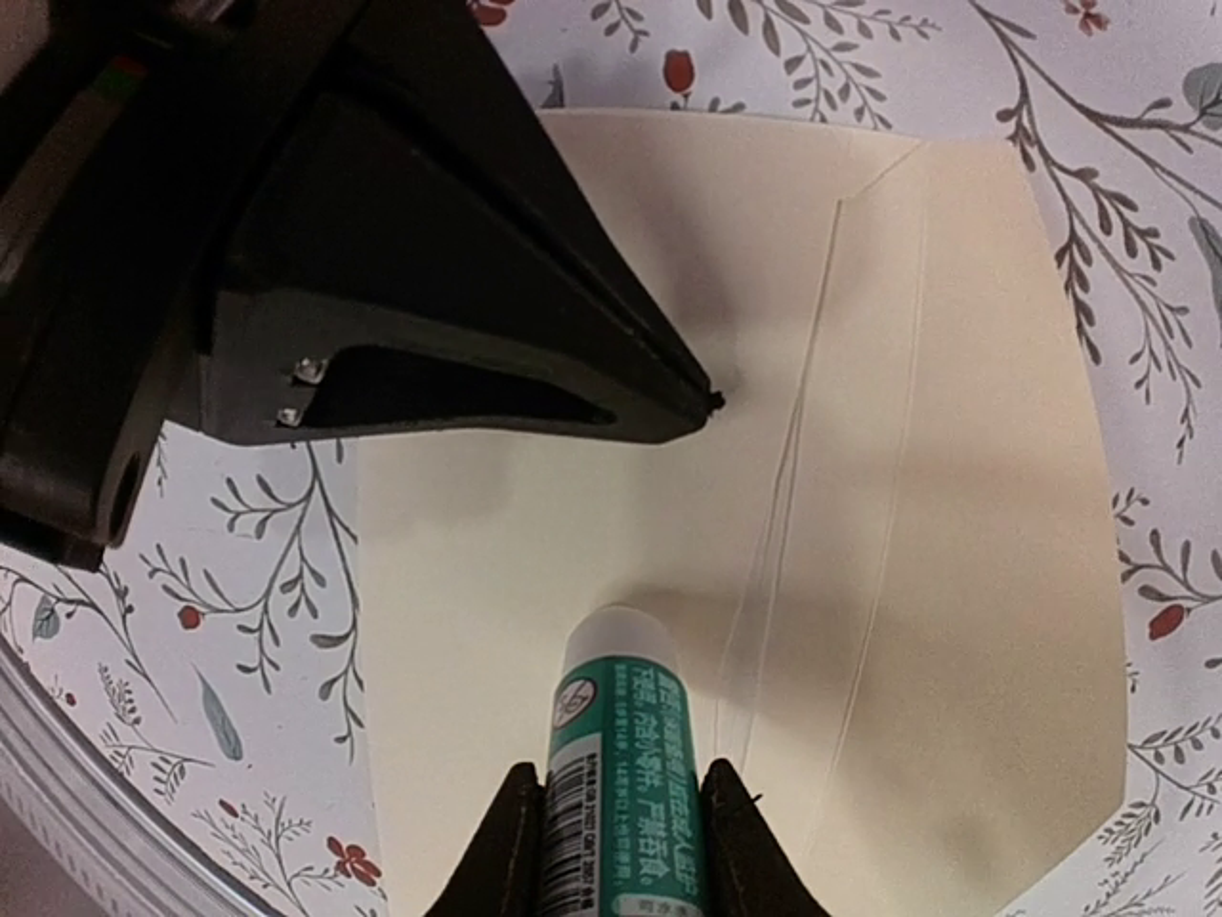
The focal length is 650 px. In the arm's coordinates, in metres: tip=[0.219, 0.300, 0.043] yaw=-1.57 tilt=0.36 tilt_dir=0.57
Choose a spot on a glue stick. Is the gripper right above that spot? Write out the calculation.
Glue stick: at (615, 698)
Spot straight below the gripper: (656, 684)
Offset right in the picture ~ -0.001 m
Offset up in the picture ~ 0.015 m (measured in the arm's xy plane; from this camera angle, the point appears below the landing spot)
Picture right, in the arm's axes = (cos(yaw), sin(yaw)) = (cos(-1.57), sin(-1.57)) = (0.001, -1.000)
Picture up, in the arm's axes = (-sin(yaw), cos(yaw)) = (1.000, 0.001)
Move = offset right * picture right + offset up * picture up = -0.001 * (0.001, -1.000) + 0.015 * (1.000, 0.001) = (0.015, 0.001) m
New position = tip + move = (0.219, 0.300) + (0.015, 0.001) = (0.234, 0.301) m
Length of the move = sqrt(0.015**2 + 0.001**2) = 0.015 m
Lined up (within 0.02 m)? 0.015 < 0.02, so yes
